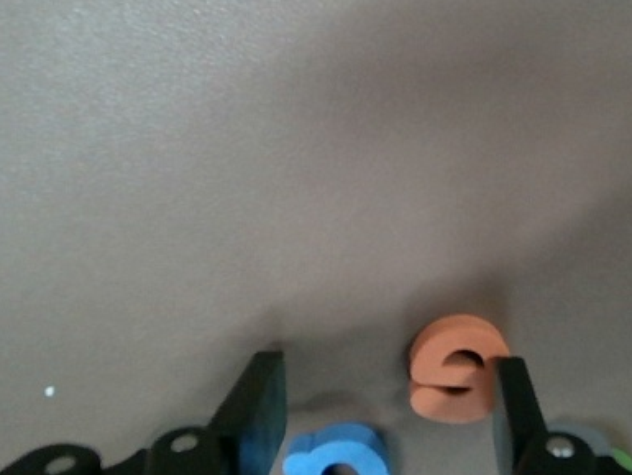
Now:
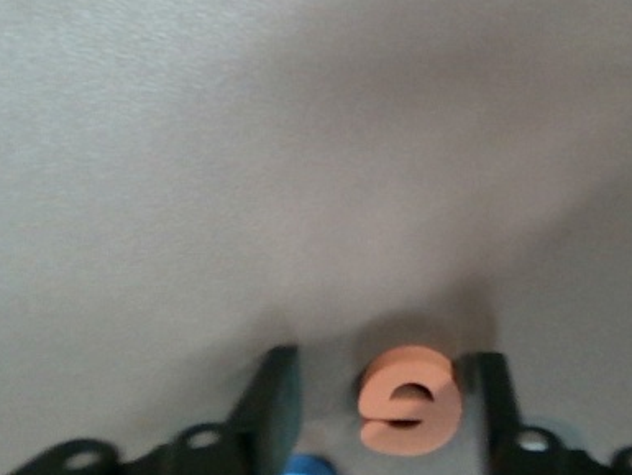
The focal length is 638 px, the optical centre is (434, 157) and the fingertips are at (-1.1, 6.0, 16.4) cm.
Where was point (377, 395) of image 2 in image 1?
[429, 360]
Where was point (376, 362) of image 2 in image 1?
[427, 330]
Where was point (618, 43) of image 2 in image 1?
out of view
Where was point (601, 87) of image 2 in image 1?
[622, 88]
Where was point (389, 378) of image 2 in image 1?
[442, 344]
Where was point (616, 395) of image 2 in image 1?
out of view
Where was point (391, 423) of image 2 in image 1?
[442, 389]
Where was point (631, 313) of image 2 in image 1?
out of view
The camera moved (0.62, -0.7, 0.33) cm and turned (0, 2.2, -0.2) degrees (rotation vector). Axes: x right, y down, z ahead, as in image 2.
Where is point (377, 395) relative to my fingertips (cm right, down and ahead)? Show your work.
Same point in image 1: (429, 360)
Lens distortion: small
With the camera's turn undone = (429, 360) rotated by (0, -2.2, 0.2) degrees = (404, 360)
Parallax in y = 360 − 395 = -35 px
Pixels from centre = 360 − 157 = 203 px
Depth = (focal length × move down − pixels from centre × move ahead) ÷ parallax = (638 × (-0.7) − 203 × 0.33) ÷ (-35) = (-446.6 − 66.99) ÷ (-35) = -513.59 ÷ (-35) = 14.7 cm
Right of the camera = (x − centre x) × depth ÷ focal length = (377 − 434) × 14.7 ÷ 638 = -1.3 cm
Down from the camera = (y − centre y) × depth ÷ focal length = (395 − 157) × 14.7 ÷ 638 = 5.5 cm
From the fingertips = (right, down, depth) − fingertips = (-1.3, 5.5, 14.7) − (-1.1, 6.0, 16.4) = (-0.2, -0.5, -1.7) cm
Is that point where the fingertips would close? yes
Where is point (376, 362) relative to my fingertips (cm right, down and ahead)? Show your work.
Same point in image 1: (427, 330)
Lens distortion: small
With the camera's turn undone = (427, 330) rotated by (0, -2.2, 0.2) degrees = (402, 330)
Parallax in y = 330 − 362 = -32 px
Pixels from centre = 330 − 157 = 173 px
Depth = (focal length × move down − pixels from centre × move ahead) ÷ parallax = (638 × (-0.7) − 173 × 0.33) ÷ (-32) = (-446.6 − 57.09) ÷ (-32) = -503.69 ÷ (-32) = 15.7 cm
Right of the camera = (x − centre x) × depth ÷ focal length = (376 − 434) × 15.7 ÷ 638 = -1.4 cm
Down from the camera = (y − centre y) × depth ÷ focal length = (362 − 157) × 15.7 ÷ 638 = 5.0 cm
From the fingertips = (right, down, depth) − fingertips = (-1.4, 5.0, 15.7) − (-1.1, 6.0, 16.4) = (-0.3, -1.0, -0.7) cm
Is that point where the fingertips would close? yes
